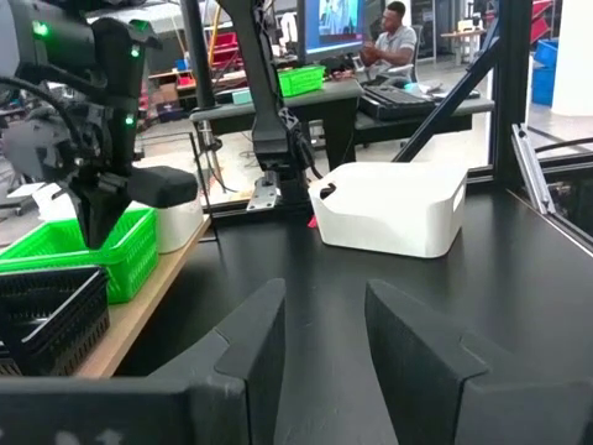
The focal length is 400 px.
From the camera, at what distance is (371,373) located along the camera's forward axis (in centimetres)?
35.1

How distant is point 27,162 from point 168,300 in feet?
0.833

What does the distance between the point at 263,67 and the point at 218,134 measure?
52.2cm

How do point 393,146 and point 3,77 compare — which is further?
point 393,146

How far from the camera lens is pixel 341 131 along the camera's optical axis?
1.042 meters

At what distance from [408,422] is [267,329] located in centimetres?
3.4

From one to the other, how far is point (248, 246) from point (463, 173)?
32.1 centimetres

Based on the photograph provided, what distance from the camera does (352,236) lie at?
1.781 ft

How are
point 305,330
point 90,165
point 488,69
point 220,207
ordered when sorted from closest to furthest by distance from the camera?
1. point 90,165
2. point 305,330
3. point 488,69
4. point 220,207

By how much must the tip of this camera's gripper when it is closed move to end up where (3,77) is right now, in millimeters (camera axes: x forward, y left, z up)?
(158, 209, 119)

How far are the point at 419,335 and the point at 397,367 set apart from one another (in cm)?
1.4

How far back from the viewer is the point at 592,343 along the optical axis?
0.344m

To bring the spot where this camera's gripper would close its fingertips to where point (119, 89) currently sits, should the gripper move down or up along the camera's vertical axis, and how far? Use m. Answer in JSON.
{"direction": "up", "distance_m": 0.135}

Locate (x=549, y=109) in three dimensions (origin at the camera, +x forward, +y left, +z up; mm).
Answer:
(3940, -2478, 1109)

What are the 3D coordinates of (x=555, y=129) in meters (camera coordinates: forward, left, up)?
(3.462, -2.230, 0.804)

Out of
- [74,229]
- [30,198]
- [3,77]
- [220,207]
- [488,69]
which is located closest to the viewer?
[3,77]

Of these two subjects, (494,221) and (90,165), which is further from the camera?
(494,221)

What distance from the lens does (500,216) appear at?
57.5 centimetres

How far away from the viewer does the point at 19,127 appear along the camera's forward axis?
0.305 m

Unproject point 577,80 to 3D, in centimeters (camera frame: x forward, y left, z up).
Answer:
(350.7, -245.3, 123.5)

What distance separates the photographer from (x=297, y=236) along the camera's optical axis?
2.024 ft

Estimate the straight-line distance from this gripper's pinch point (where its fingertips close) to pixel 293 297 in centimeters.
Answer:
37.0

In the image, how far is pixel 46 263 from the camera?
0.406 metres

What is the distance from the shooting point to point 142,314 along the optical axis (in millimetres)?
413

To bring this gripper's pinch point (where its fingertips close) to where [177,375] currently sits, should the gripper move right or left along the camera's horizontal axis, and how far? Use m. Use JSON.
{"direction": "left", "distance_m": 0.026}

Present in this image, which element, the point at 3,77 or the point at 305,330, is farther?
the point at 305,330
